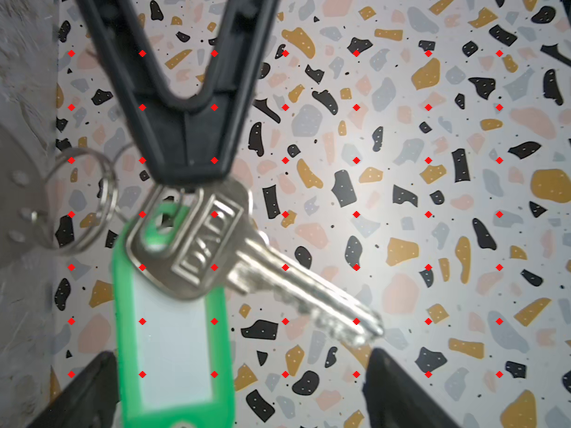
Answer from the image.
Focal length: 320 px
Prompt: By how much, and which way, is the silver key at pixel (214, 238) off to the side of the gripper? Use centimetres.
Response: About 0.5cm to the left.

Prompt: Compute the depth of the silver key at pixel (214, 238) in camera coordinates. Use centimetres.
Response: That's 6.4cm.

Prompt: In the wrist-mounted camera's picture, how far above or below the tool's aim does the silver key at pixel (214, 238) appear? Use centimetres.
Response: Estimate: 5.0cm up.

